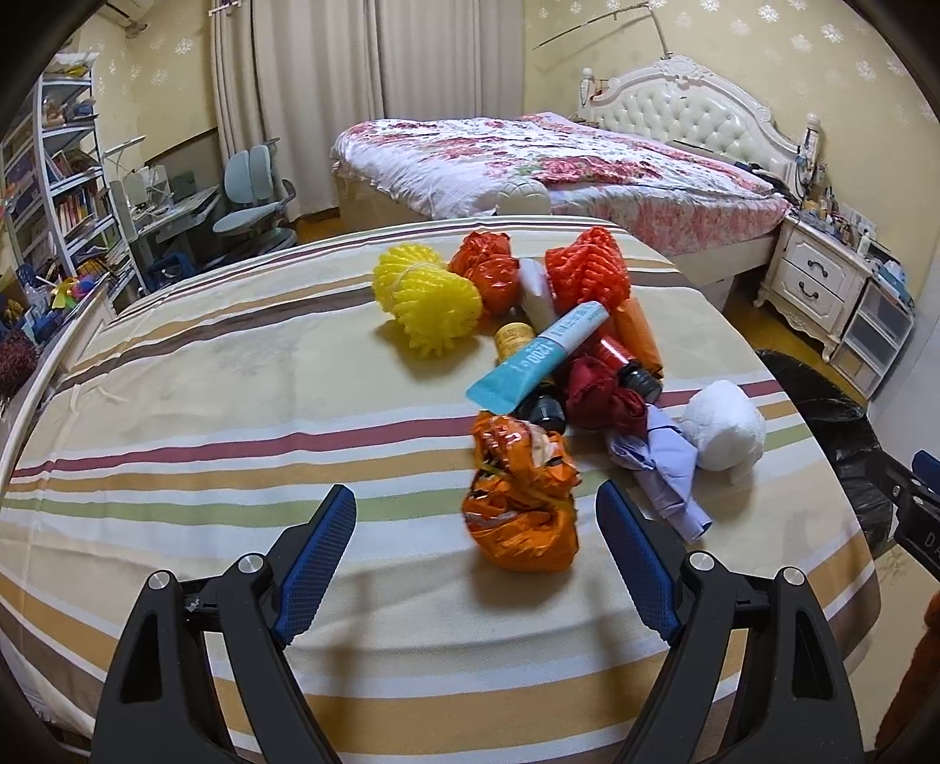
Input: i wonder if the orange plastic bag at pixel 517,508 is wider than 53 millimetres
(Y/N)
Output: N
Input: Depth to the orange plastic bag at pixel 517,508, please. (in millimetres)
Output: 114
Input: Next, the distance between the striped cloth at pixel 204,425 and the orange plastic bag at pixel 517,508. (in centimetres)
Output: 19.5
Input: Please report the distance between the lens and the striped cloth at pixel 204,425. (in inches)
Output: 7.0
